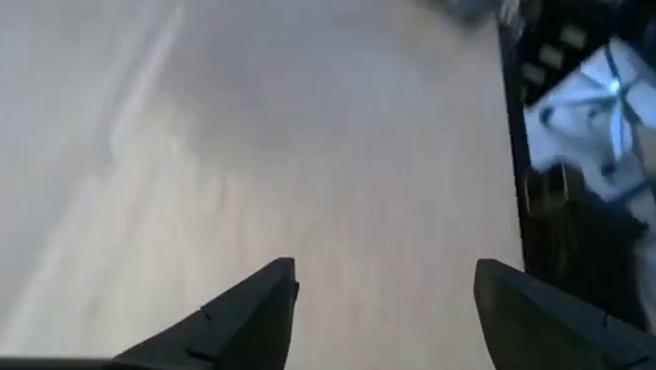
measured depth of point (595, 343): 6 centimeters
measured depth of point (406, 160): 38 centimeters
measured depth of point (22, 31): 30 centimeters
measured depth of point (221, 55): 36 centimeters
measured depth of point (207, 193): 29 centimeters
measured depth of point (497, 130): 46 centimeters
